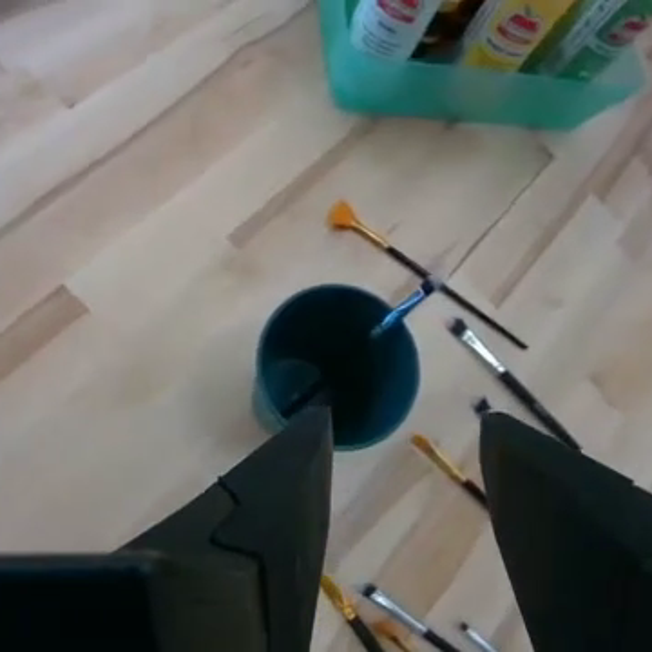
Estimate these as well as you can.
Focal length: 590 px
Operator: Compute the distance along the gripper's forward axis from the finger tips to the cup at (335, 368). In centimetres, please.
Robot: About 24.2 centimetres.
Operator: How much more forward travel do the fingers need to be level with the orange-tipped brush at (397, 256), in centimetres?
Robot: Approx. 32.4 centimetres.
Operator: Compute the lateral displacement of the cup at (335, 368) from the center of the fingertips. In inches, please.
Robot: Approximately 0.9 inches to the left.
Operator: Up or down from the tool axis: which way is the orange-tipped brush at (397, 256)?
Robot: Move the gripper down.
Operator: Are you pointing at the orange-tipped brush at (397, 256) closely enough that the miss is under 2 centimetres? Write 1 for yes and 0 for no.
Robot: 0
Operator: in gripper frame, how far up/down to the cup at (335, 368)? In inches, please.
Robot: Shift 3.7 inches down.
